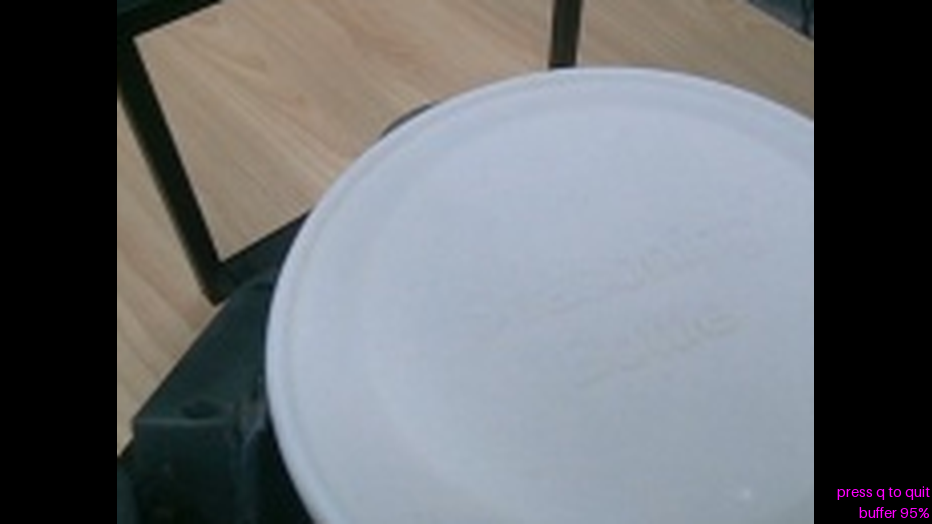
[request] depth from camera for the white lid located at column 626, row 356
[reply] 6.9 cm
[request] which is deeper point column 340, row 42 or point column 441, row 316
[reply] point column 340, row 42
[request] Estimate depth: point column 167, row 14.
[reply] 25.8 cm
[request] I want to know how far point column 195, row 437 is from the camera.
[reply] 7.1 cm
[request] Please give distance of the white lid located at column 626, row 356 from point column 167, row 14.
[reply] 22.8 cm
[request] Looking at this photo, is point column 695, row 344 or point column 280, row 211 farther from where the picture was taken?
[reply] point column 280, row 211
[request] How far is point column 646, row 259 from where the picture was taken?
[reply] 7.4 cm
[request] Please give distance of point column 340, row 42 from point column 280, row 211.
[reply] 12.0 cm
